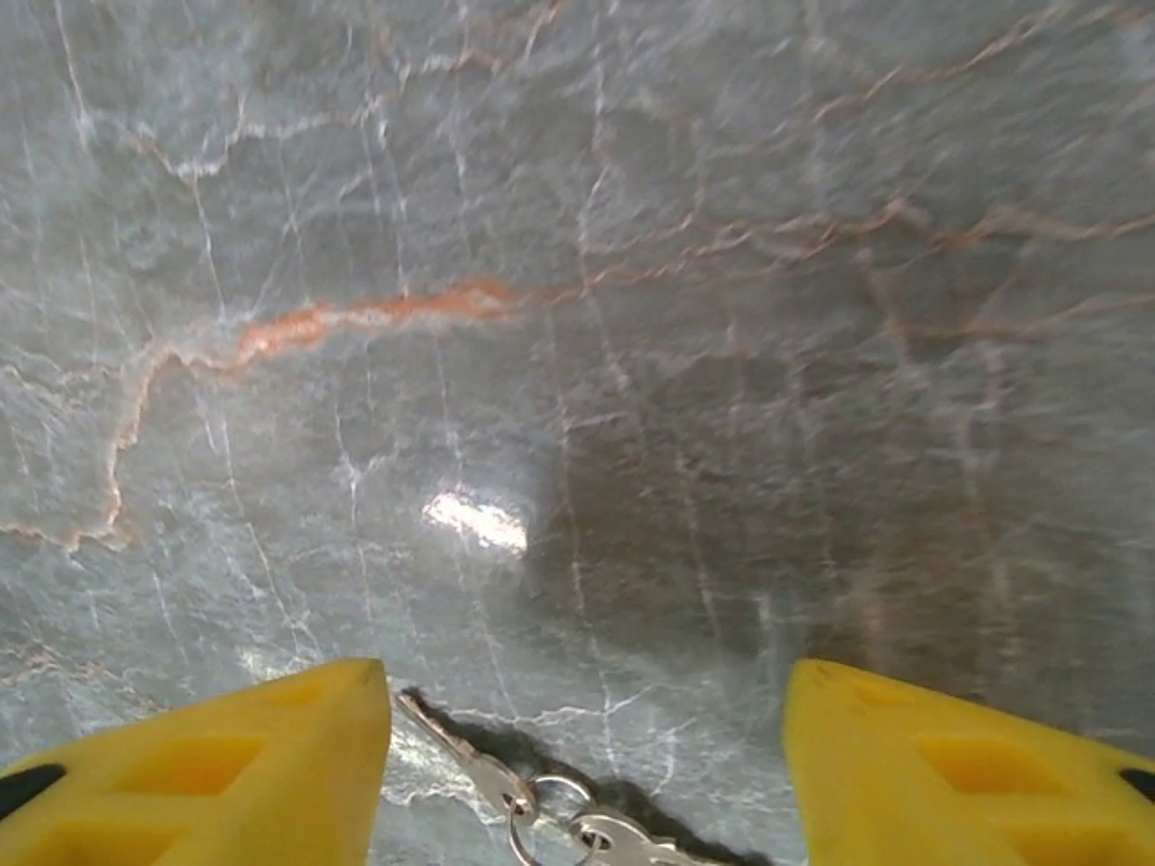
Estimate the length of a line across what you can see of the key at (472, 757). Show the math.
Actual size ≈ 3.0 cm
Opposite edges: (404, 689), (535, 820)
Size in the image = √((535 − 404)² + (820 − 689)²) = 185 px
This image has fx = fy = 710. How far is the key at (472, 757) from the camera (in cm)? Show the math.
Depth = focal length × actual size ÷ size in the image = 710 × 3.0 ÷ 185 = 11.5 cm
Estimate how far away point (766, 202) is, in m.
0.083
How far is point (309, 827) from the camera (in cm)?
7.0
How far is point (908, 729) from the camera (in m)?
0.072
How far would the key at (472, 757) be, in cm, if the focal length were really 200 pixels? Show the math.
Depth = focal length × actual size ÷ size in the image = 200 × 3.0 ÷ 185 = 3.2 cm
